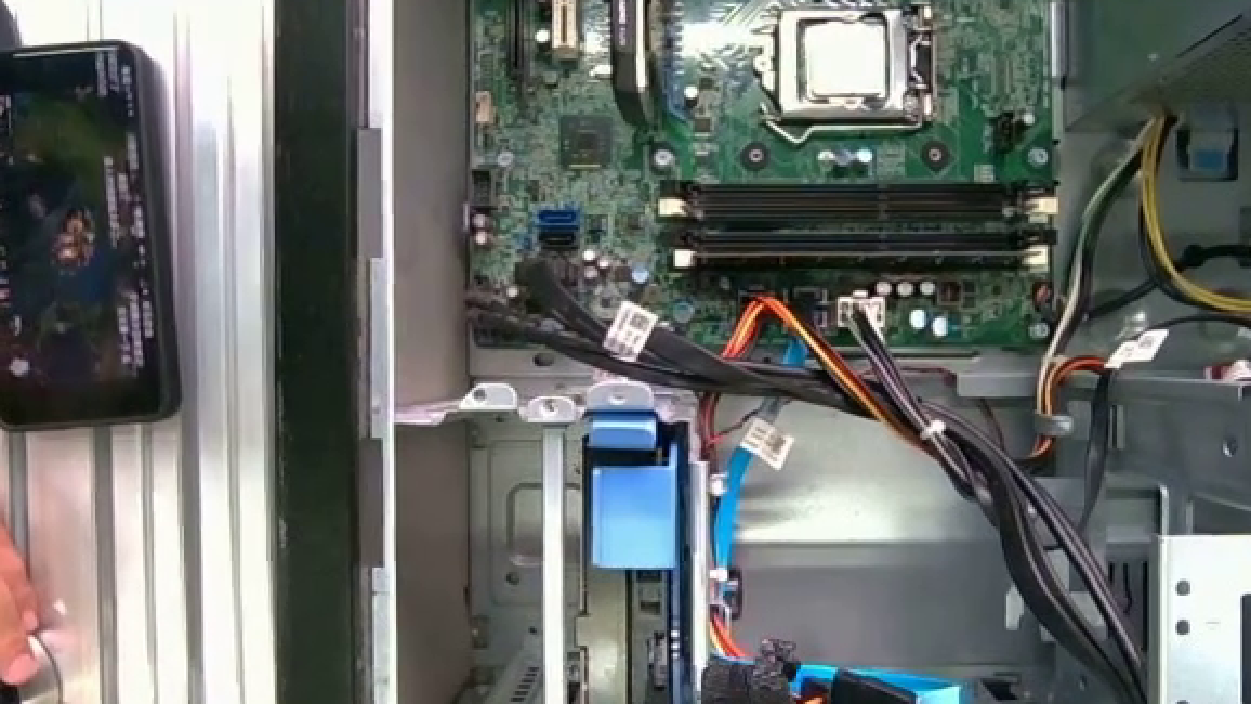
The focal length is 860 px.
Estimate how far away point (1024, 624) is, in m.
0.375
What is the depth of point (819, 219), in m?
0.352
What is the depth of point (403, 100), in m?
0.288
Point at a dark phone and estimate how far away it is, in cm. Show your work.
Pixel: (81, 237)
Endpoints: (89, 44), (89, 423)
Size in the image = 423 - 44 = 379 px
True size ≈ 16.4 cm
Depth = focal length * true size / size in the image = 860 * 16.4 / 379 = 37.2 cm
